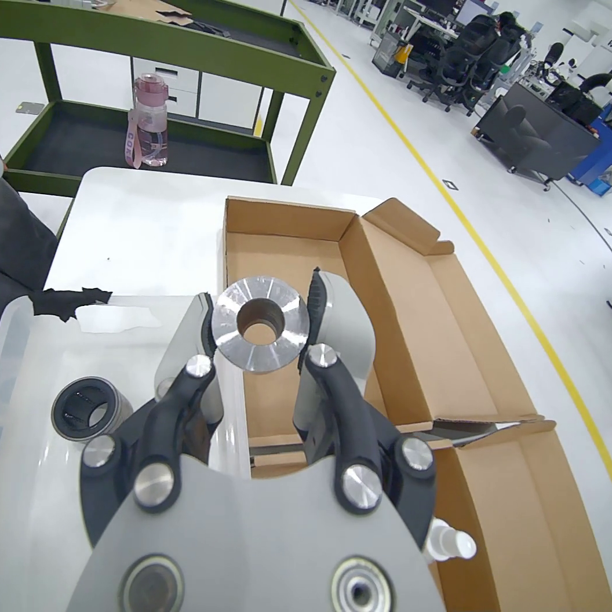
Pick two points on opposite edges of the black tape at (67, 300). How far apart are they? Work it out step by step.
Real span ≈ 5.9 cm
Edge pixels: (34, 305), (104, 304)
Span in pixels = √((104 − 34)² + (305 − 304)²) = 70 px
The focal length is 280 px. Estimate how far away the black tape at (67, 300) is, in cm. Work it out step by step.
Distance = focal length × real span ÷ span in pixels = 280 × 5.9 ÷ 70 = 23.6 cm
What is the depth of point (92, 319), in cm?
26.9
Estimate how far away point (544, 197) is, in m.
2.665
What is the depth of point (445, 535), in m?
0.174
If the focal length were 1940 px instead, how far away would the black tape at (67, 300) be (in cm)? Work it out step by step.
Distance = focal length × real span ÷ span in pixels = 1940 × 5.9 ÷ 70 = 163.5 cm
